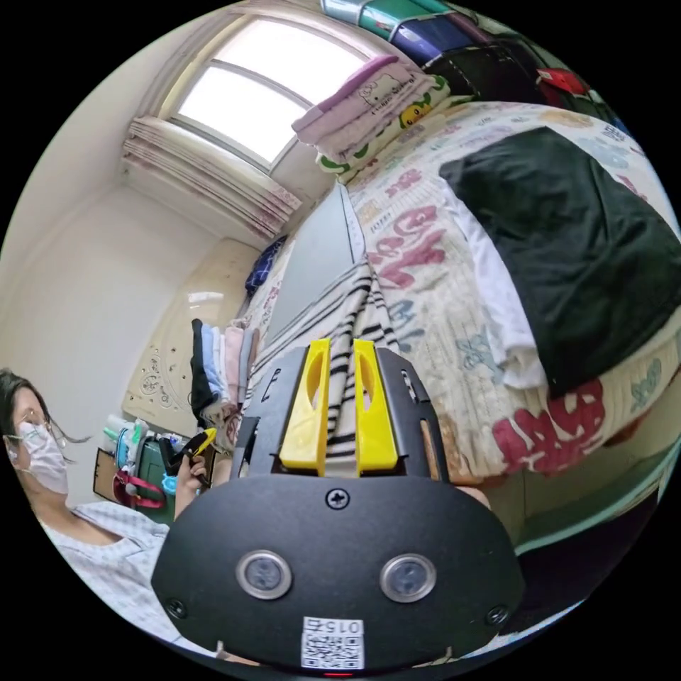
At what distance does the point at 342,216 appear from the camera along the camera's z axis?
0.917 meters

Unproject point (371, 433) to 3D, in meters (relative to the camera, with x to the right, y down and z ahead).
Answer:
(0.011, 0.031, 0.068)

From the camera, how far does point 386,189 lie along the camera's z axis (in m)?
0.710

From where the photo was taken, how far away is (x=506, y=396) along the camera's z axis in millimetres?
202

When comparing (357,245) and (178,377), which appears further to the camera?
(178,377)

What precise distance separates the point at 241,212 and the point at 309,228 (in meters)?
1.465

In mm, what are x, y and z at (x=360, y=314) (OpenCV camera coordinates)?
(44, -74, 449)

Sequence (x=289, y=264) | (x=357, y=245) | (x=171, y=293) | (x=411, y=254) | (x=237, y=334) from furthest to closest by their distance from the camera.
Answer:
(x=171, y=293) → (x=289, y=264) → (x=237, y=334) → (x=357, y=245) → (x=411, y=254)

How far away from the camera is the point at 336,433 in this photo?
34.4 cm

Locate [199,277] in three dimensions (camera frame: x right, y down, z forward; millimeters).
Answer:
(-1761, -875, 2043)

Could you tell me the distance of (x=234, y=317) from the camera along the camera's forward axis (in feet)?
6.919

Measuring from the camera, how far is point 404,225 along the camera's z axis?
0.500 m

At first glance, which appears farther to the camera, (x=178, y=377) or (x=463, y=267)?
(x=178, y=377)

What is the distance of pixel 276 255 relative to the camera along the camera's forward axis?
86.47 inches

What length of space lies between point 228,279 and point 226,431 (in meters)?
2.057

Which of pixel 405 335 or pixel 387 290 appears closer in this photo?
pixel 405 335

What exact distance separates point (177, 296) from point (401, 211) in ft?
7.972

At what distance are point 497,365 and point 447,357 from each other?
7.8 centimetres

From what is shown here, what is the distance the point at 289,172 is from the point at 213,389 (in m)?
2.450

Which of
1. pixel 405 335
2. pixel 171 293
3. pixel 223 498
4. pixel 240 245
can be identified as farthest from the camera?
pixel 240 245

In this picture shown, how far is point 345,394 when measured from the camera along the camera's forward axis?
37.3cm

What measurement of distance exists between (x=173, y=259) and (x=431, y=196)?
9.559 feet

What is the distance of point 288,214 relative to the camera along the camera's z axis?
212.1 cm
